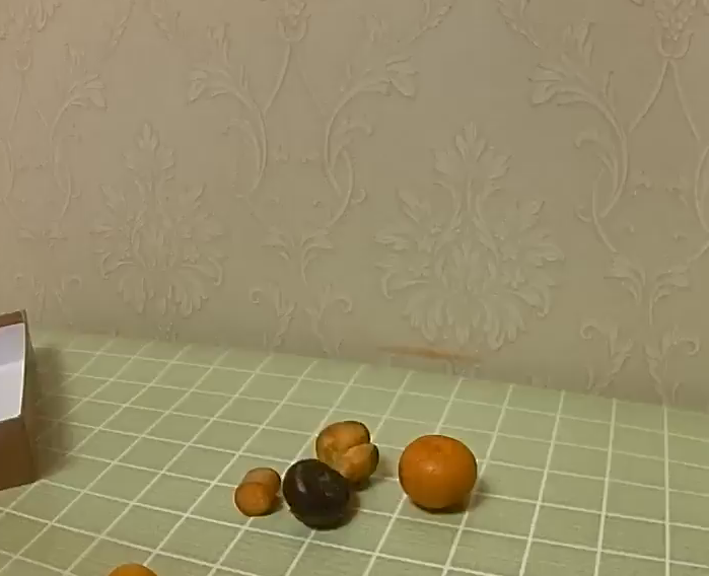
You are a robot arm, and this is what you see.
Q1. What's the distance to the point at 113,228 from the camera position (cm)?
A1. 66.0 cm.

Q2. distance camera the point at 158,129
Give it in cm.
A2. 61.6 cm.

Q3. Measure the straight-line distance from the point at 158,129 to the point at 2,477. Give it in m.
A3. 0.312 m.

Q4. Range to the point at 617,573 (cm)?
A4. 35.6 cm.

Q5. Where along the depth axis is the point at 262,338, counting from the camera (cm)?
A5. 64.5 cm.

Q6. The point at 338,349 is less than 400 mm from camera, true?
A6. Nope.

